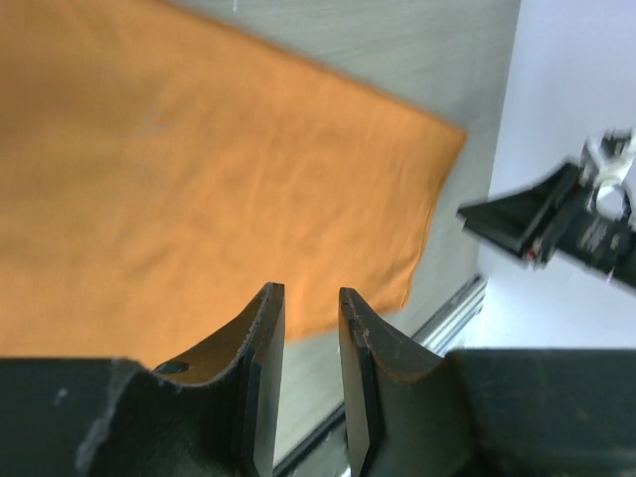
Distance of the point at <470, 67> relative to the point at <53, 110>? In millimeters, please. 424 millimeters
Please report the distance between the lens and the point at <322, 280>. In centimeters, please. 37.8 centimeters
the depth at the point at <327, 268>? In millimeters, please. 379 millimeters
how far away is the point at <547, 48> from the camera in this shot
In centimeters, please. 50.8 centimeters
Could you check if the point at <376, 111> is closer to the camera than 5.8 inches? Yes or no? No
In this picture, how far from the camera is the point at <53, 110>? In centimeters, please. 18.3 centimeters
